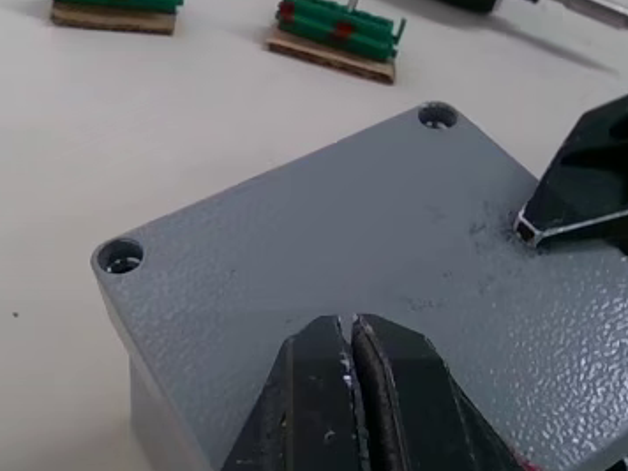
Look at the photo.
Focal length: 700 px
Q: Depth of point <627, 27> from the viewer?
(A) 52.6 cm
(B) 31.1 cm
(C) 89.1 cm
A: (B) 31.1 cm
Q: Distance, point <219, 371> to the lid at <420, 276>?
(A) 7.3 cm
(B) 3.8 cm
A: (B) 3.8 cm
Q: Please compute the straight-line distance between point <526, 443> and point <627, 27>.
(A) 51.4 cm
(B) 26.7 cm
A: (B) 26.7 cm
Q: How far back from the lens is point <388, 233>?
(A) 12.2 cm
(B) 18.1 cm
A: (A) 12.2 cm
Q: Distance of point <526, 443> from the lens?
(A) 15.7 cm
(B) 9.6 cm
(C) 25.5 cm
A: (B) 9.6 cm
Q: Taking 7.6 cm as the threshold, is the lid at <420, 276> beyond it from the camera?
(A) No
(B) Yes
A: (B) Yes
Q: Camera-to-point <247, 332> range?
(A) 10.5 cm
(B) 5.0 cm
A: (A) 10.5 cm
